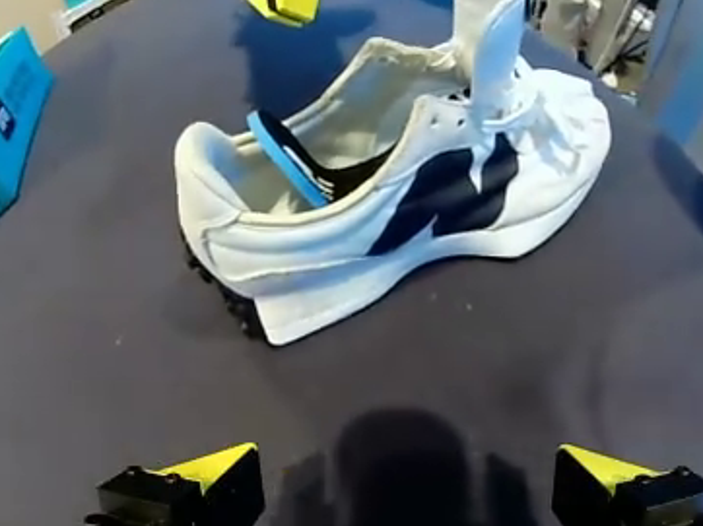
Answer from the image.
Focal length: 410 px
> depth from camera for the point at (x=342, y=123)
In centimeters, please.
21.8
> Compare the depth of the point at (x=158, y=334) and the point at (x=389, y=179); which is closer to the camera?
point at (x=389, y=179)
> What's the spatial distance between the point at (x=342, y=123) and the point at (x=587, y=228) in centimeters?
17.9
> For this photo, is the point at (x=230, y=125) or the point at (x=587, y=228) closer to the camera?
point at (x=587, y=228)
